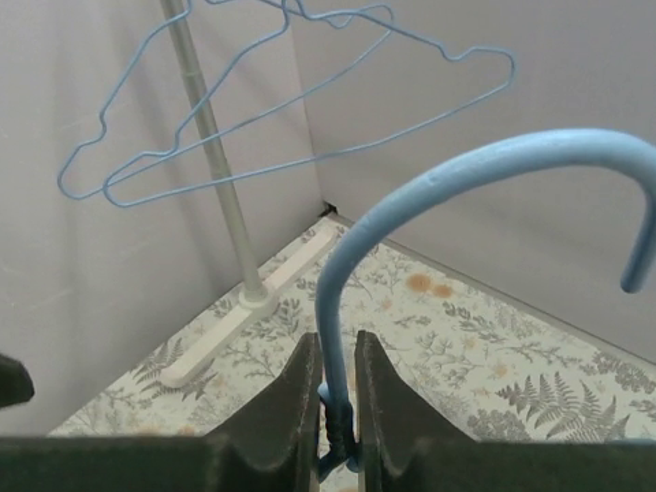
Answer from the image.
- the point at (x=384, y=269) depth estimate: 864 mm
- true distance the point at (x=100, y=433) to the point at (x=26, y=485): 763 mm
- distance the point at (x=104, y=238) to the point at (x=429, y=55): 483 mm
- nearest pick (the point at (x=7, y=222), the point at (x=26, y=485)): the point at (x=26, y=485)
